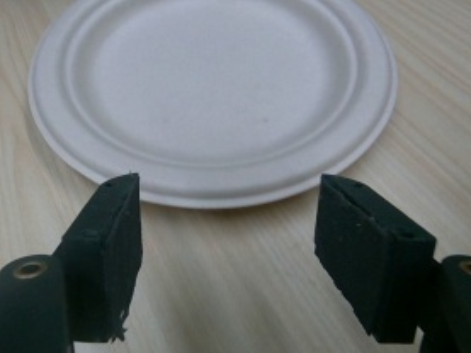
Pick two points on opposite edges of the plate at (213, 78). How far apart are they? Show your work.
Real size ≈ 17.3 cm
Edges: (29, 90), (395, 90)
Apparent size = 395 - 29 = 366 px
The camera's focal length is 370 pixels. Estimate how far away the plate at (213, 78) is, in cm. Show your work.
Distance from the camera = focal length · real size / apparent size = 370 · 17.3 / 366 = 17.5 cm
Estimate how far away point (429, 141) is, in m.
0.163
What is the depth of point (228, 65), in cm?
19.4
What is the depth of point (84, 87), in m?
0.187
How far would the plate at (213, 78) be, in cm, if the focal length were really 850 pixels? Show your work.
Distance from the camera = focal length · real size / apparent size = 850 · 17.3 / 366 = 40.2 cm
